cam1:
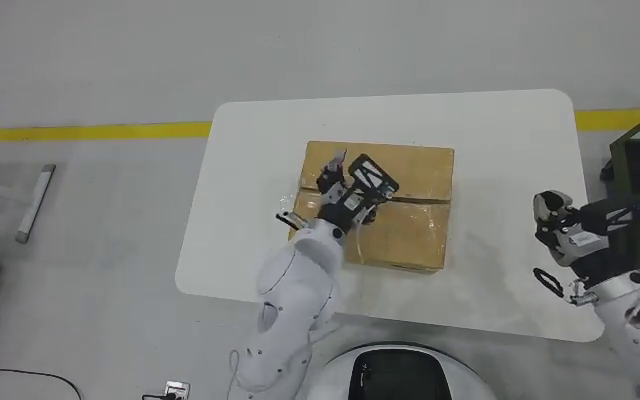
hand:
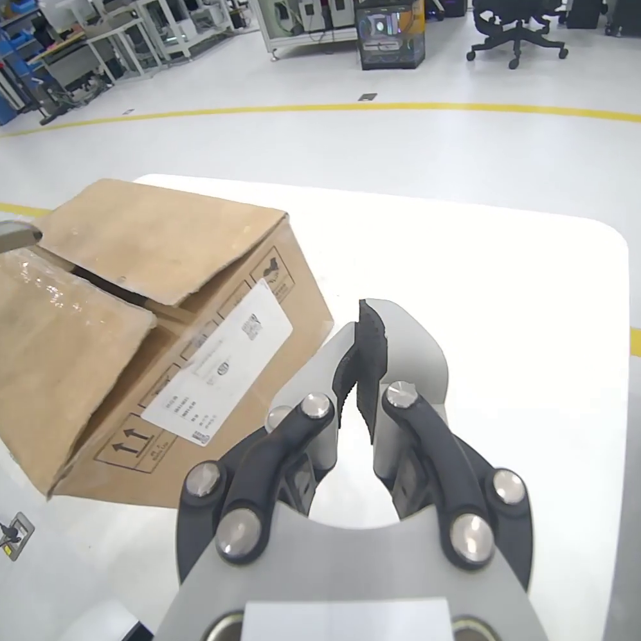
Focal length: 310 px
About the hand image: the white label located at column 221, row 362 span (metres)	0.130
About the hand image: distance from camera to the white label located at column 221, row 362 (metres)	0.243
